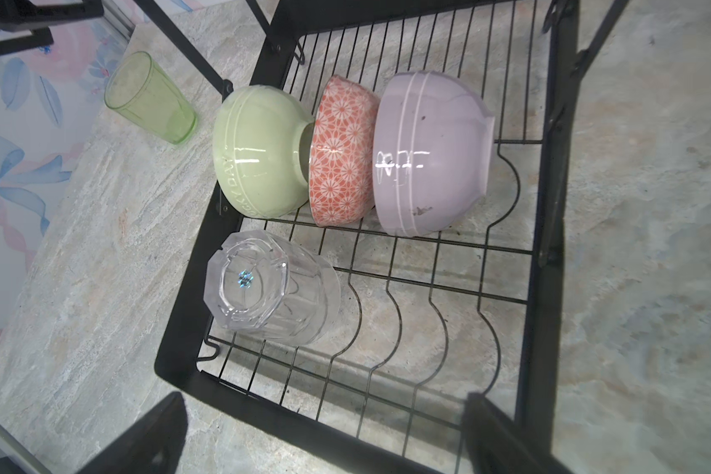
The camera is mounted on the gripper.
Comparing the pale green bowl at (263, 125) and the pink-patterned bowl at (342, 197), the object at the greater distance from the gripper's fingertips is the pale green bowl.
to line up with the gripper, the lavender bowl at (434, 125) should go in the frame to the left.
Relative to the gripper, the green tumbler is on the left.
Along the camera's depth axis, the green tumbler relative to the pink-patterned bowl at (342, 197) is farther.
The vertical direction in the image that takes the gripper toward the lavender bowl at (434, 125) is up.
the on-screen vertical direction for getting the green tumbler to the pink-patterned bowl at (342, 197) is down
